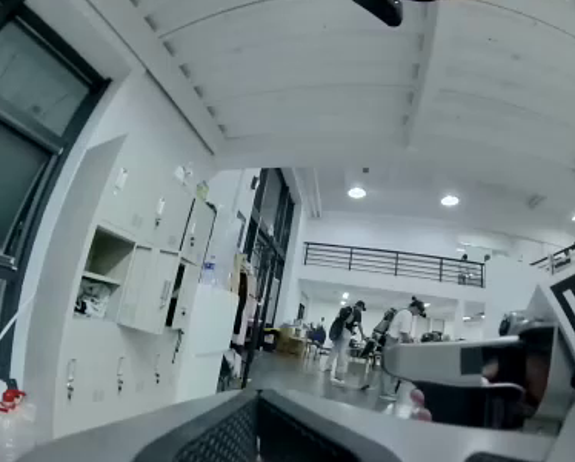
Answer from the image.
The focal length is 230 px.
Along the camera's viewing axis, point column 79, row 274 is 2 feet out.
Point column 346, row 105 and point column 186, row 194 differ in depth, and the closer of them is point column 186, row 194.
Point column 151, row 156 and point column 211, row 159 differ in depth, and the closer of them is point column 151, row 156.
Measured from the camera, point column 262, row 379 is 9 feet away.
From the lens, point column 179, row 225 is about 4 feet away.
